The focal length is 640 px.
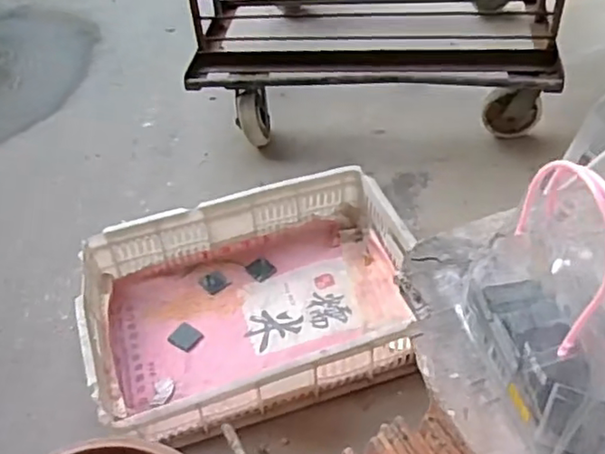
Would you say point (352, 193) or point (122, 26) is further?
point (122, 26)

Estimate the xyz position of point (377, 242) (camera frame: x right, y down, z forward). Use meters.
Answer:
(0.153, 0.032, 1.311)

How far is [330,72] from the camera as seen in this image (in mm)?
1552

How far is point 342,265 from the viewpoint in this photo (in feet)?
4.310

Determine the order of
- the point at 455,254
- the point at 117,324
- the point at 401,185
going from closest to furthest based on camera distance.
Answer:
the point at 455,254
the point at 117,324
the point at 401,185

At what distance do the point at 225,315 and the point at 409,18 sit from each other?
1.105m

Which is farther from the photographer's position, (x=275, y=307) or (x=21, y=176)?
(x=21, y=176)

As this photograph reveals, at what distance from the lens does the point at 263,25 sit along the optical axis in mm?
1660

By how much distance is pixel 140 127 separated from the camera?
60.23 inches

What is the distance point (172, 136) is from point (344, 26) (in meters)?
0.620

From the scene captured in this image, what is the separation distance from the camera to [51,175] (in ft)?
4.634

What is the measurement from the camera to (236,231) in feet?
4.285

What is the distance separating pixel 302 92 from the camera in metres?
1.641

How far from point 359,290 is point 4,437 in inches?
27.23

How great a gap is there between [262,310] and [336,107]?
25.34 inches

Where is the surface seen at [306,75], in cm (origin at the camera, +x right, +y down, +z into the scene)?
(0.8, -36.1, 152.1)

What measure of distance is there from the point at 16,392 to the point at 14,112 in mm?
725

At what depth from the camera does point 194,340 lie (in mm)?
1192

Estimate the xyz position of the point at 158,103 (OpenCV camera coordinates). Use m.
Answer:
(-0.363, -0.311, 1.599)

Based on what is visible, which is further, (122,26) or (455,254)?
(122,26)

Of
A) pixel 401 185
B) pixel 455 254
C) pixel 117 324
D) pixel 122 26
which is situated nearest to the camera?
pixel 455 254

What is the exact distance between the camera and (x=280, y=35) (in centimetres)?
166.3

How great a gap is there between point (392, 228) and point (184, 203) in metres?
0.476
